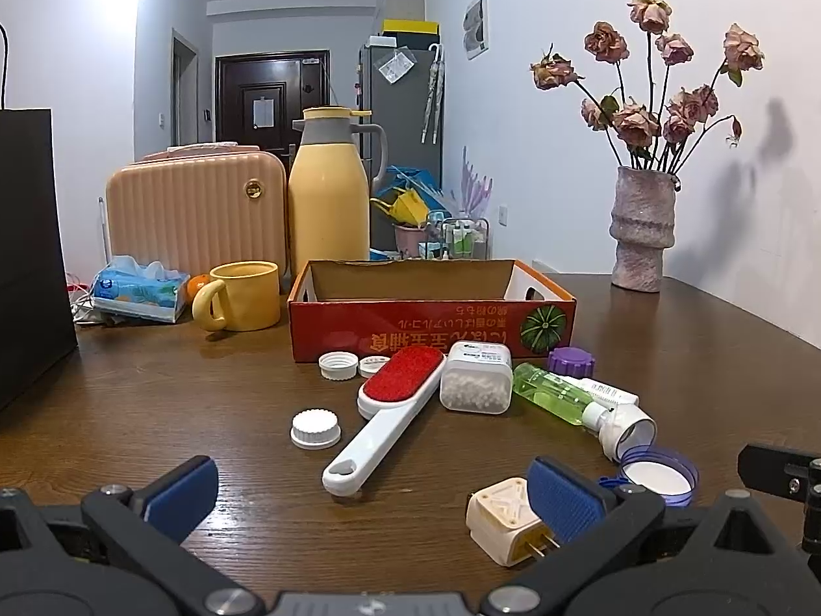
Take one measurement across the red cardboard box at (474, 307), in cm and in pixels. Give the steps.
Real size ≈ 32.3 cm
Opposite edges: (289, 311), (575, 306)
Apparent size = √((575 − 289)² + (311 − 306)²) = 286 px
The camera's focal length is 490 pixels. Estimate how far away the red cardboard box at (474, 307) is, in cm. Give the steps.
Distance from the camera = focal length × real size / apparent size = 490 × 32.3 / 286 = 55.3 cm
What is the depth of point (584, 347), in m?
0.585
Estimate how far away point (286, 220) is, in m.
0.787
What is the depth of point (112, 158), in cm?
251.6
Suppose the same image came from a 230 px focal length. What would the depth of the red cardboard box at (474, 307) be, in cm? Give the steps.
Distance from the camera = focal length × real size / apparent size = 230 × 32.3 / 286 = 26.0 cm
